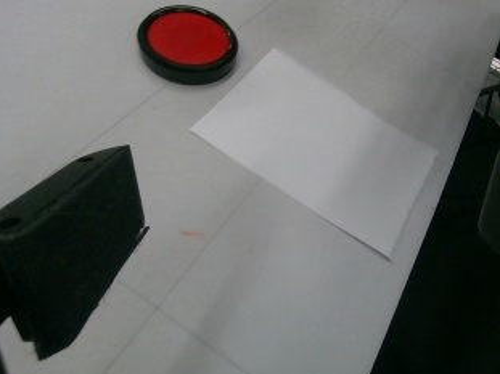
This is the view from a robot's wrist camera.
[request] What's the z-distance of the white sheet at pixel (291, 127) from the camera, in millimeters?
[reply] It's about 245 mm away.
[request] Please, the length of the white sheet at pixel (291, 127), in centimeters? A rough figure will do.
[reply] Maybe 15 cm.
